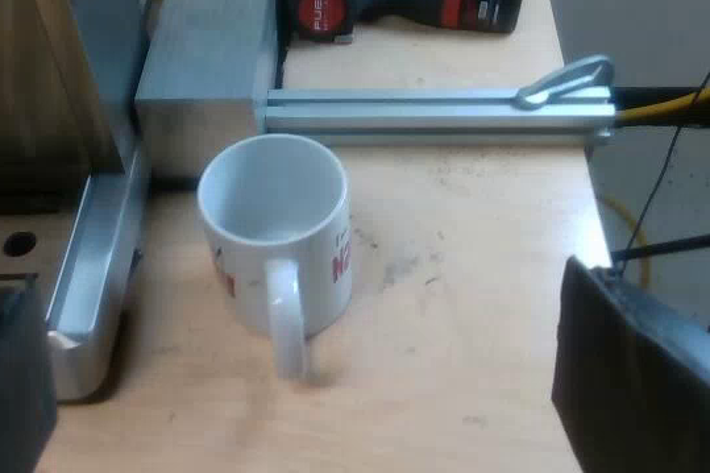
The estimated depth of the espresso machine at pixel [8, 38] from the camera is 44.0 cm.
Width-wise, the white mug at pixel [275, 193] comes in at 7.6 cm.
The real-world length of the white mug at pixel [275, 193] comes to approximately 13.4 cm.
